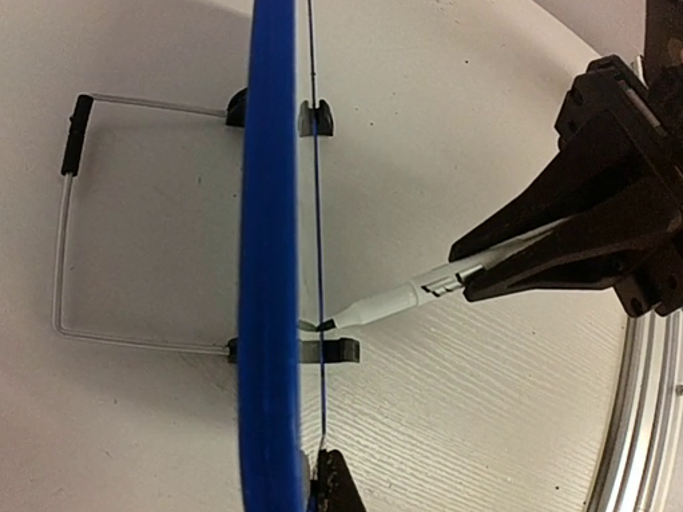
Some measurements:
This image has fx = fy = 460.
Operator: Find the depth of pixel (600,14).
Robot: Maybe 0.506 meters.
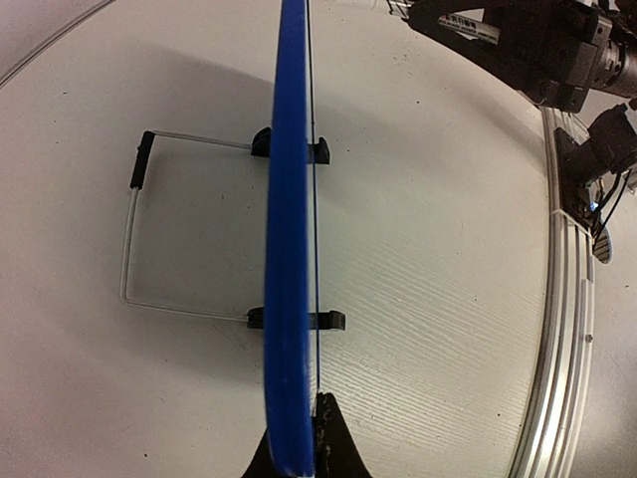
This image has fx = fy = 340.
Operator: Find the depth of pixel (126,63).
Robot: Maybe 0.320 meters.
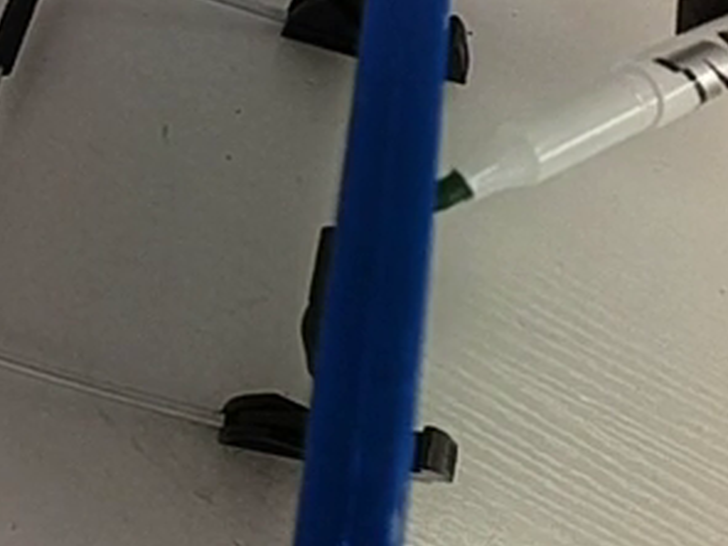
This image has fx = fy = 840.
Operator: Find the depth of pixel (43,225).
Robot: Maybe 0.260 meters.
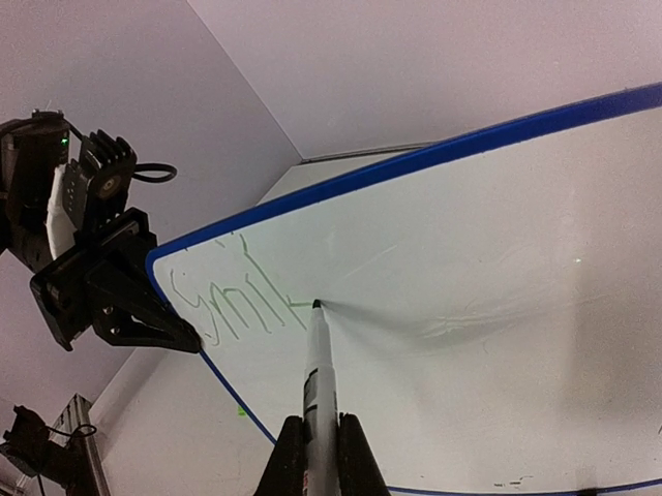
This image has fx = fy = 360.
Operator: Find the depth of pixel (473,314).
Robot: Maybe 0.121 meters.
